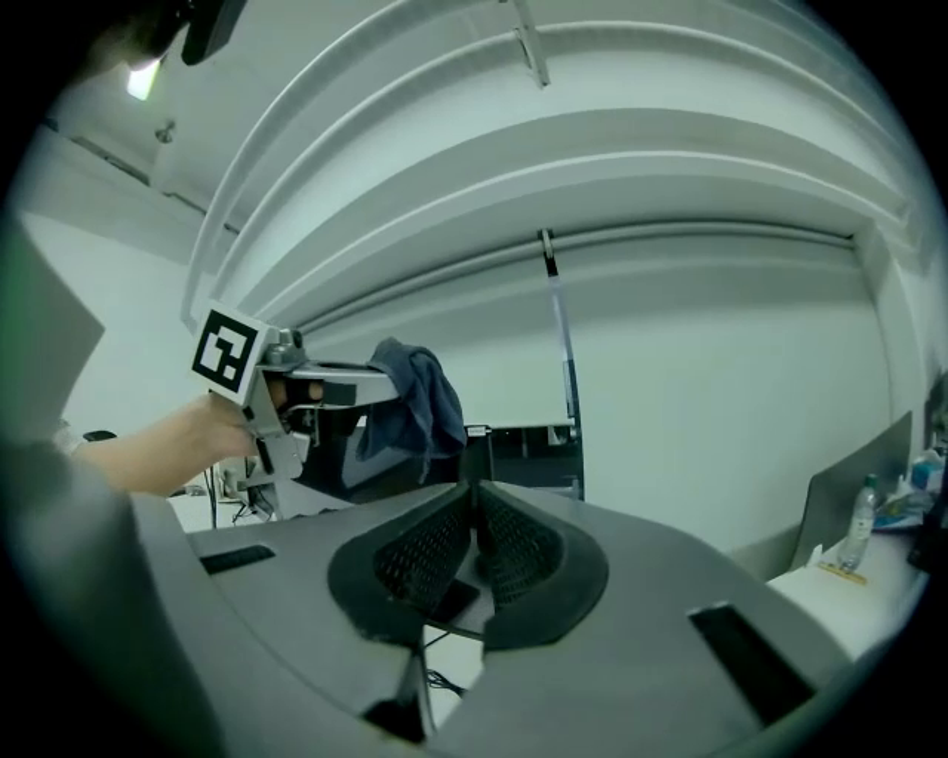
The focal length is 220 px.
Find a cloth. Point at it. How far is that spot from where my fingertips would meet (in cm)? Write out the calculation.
Where the fingertips would meet: pixel (457, 480), depth ~ 10.7 cm
Cloth: pixel (422, 425), depth ~ 21.7 cm
Ahead = object depth - fingertip depth = 21.7 - 10.7 = 11.0 cm
Right of the fingertips ~ -4.2 cm
Down from the fingertips ~ -0.3 cm
Total distance = sqrt(ahead**2 + right**2 + down**2) = sqrt(11.0**2 + (-4.2)**2 + (-0.3)**2) = 11.8 cm
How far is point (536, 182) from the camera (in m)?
0.515
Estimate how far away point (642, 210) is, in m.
0.522
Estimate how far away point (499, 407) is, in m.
0.701
